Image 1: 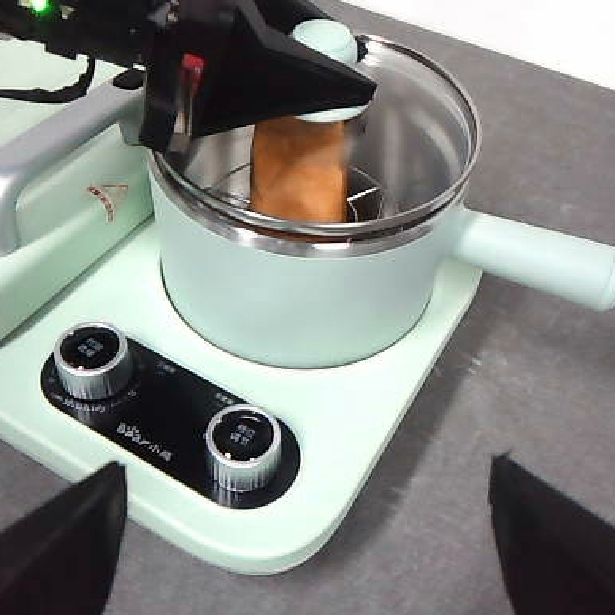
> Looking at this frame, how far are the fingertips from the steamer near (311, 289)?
7.6 in.
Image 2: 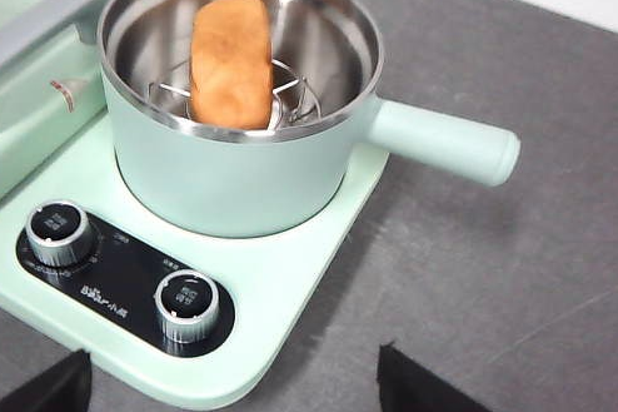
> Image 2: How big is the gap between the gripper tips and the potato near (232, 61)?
8.5 in.
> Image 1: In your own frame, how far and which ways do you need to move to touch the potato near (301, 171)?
0.1 in to the left, 0.5 in up and 9.2 in forward.
